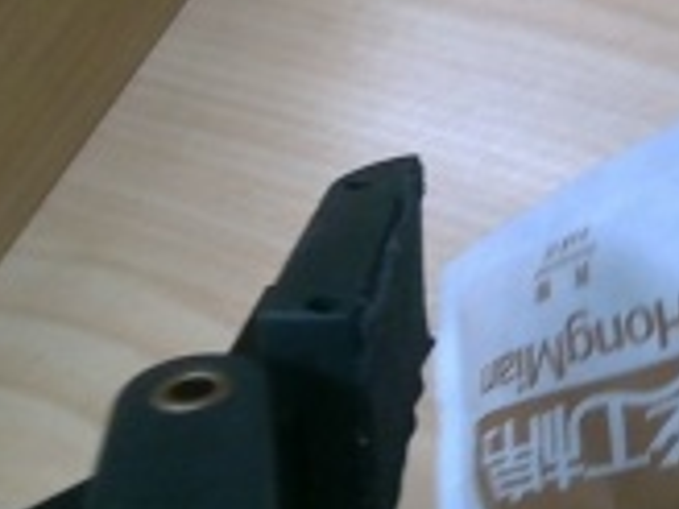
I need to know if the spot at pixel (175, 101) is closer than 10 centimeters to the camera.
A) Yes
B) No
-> B
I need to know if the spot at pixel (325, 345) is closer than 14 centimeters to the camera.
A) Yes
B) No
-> A
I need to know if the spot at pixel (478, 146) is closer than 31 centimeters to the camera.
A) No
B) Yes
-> B
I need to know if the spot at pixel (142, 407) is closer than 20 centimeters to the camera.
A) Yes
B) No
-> A
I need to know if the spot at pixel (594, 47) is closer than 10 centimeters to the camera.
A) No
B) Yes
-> A
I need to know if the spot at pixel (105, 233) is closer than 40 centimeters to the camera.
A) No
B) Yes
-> B
